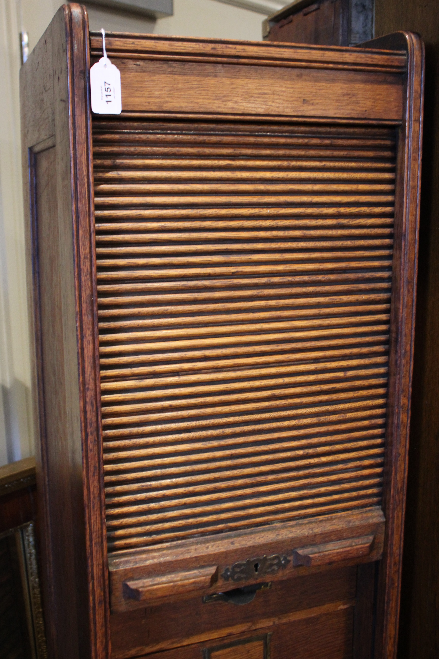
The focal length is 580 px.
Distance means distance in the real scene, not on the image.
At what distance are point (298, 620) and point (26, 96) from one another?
1108 mm

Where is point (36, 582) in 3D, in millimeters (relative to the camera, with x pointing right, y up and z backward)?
(-438, -605, -1386)

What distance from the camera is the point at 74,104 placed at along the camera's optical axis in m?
0.78

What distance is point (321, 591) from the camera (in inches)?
43.3

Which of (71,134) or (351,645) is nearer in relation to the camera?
(71,134)

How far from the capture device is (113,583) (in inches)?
35.2

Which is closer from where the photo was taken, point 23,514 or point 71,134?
point 71,134

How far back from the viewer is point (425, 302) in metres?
1.08

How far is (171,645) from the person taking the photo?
3.31ft

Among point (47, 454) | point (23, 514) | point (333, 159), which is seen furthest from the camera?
point (23, 514)

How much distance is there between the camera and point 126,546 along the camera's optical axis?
0.91m

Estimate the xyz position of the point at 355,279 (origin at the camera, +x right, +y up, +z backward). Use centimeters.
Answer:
(23, 8, -98)

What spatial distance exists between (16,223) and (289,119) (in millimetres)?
753

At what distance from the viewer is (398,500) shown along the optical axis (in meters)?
1.03

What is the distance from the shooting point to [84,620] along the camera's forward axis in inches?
36.7

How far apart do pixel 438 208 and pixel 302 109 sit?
12.8 inches

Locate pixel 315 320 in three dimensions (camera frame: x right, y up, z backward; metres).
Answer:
(0.16, 0.02, -0.97)

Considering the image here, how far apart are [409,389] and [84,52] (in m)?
0.73

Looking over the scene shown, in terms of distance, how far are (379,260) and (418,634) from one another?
2.48ft

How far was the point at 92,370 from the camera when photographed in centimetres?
83

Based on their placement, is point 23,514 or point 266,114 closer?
point 266,114

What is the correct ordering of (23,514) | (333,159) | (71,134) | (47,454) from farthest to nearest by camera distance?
(23,514) → (47,454) → (333,159) → (71,134)

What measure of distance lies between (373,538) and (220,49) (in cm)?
85
